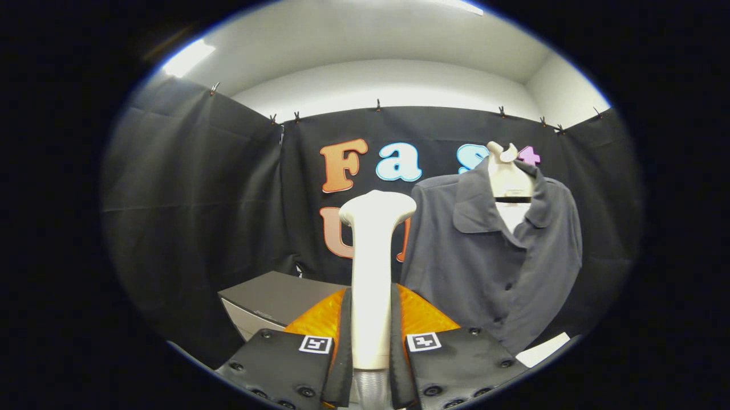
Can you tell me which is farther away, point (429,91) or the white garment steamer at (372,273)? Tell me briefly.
Point (429,91) is deeper.
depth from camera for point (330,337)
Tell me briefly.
Point (330,337) sits about 2.7 inches away.
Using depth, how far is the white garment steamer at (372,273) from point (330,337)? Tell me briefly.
Estimated: 2.6 inches.
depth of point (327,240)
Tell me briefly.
Approximately 44.4 inches.
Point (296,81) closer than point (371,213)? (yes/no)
no
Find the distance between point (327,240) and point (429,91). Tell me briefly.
Somewhere around 57.2 inches.
